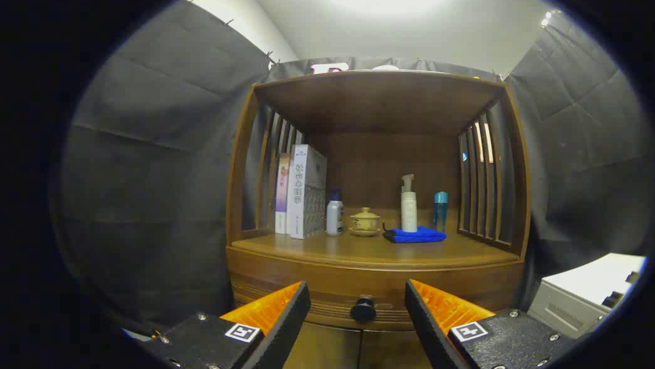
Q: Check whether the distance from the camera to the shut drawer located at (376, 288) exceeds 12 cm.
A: yes
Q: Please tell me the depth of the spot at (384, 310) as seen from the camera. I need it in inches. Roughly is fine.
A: It's about 10 in away.
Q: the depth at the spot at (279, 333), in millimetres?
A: Roughly 74 mm from the viewpoint.
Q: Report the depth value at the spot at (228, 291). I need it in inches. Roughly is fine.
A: Around 32 in.
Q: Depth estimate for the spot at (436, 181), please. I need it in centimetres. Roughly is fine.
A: 59 cm, roughly.
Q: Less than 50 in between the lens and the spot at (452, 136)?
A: yes
